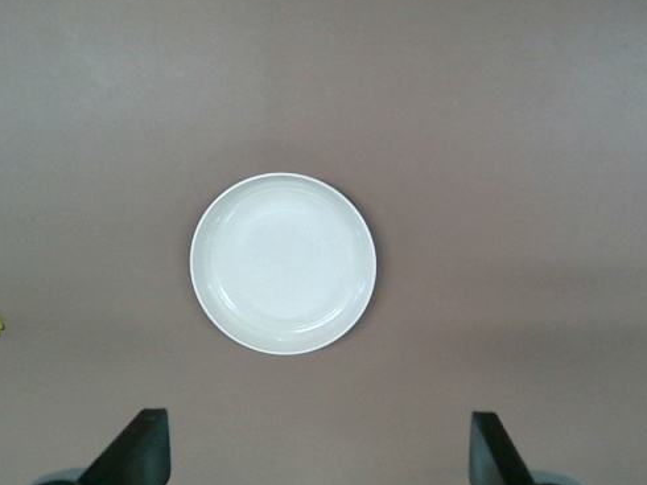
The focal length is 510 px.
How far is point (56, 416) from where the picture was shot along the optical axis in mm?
625

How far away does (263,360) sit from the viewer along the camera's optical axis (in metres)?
0.592

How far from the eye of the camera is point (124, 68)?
1.799 ft

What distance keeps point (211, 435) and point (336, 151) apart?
0.362 metres

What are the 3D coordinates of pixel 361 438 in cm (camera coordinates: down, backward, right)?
(22.9, -59.9, 4.4)

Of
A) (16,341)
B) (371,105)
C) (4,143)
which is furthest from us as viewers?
(16,341)

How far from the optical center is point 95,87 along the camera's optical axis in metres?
0.554

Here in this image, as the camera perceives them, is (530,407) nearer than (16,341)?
Yes

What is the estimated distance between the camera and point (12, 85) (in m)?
0.561

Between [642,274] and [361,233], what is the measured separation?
0.316m

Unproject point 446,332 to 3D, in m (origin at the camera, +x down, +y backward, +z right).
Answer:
(0.101, -0.568, 0.139)

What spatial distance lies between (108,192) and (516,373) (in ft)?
1.635

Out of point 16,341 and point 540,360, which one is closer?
point 540,360

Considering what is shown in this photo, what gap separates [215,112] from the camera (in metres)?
0.549

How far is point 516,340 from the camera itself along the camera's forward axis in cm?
56.4

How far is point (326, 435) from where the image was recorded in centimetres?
60.2

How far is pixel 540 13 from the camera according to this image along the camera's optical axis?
0.505m

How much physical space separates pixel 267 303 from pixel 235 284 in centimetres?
4.0

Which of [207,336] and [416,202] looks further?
[207,336]

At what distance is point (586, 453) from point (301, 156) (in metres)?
0.476

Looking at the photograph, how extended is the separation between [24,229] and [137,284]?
139 mm

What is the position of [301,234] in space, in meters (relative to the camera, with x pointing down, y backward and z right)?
(-0.009, -0.558, -0.023)

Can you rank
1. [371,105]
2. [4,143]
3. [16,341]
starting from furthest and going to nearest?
[16,341]
[4,143]
[371,105]
